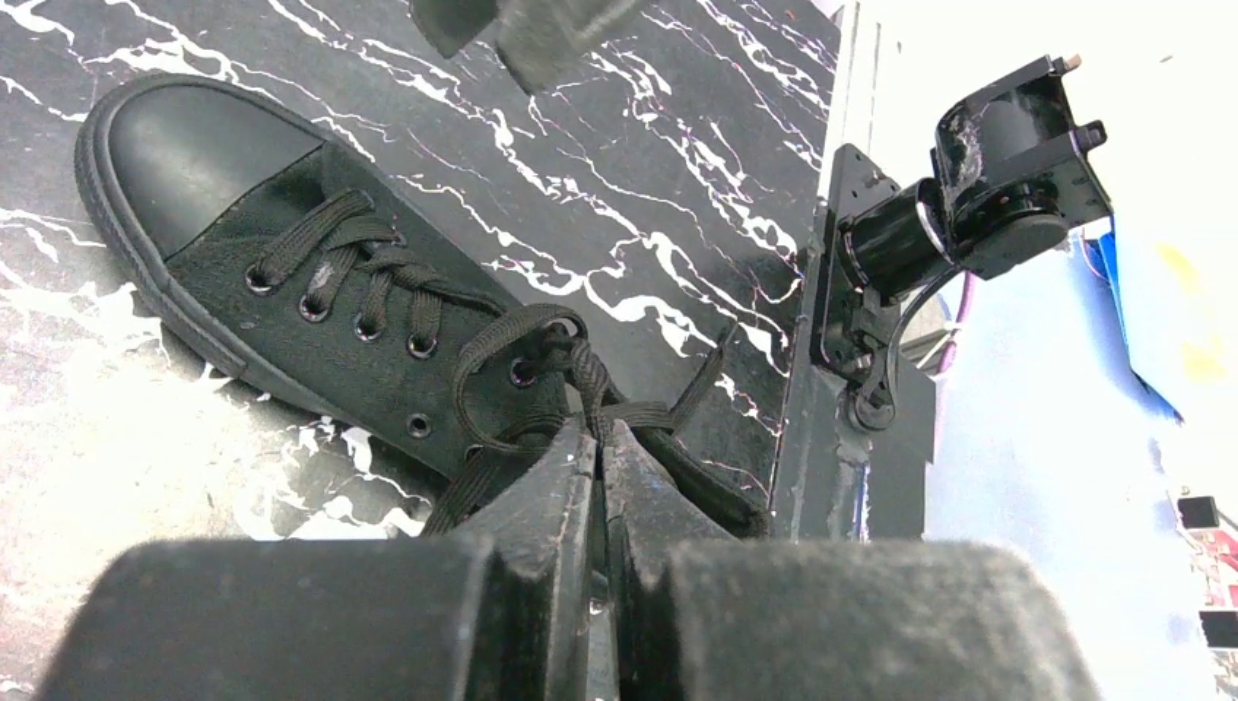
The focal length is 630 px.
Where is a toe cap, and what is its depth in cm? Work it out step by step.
Location: (199, 142)
Opposite edges: (153, 81), (240, 198)
Size in the image = √((240 - 153)² + (198 - 81)²) = 146 px
Actual size ≈ 4.3 cm
Distance = focal length × actual size / size in the image = 630 × 4.3 / 146 = 18.6 cm
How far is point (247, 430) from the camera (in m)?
0.21
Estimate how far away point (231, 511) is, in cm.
19.7
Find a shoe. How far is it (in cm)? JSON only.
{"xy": [285, 263], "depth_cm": 18.3}
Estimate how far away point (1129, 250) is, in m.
0.71
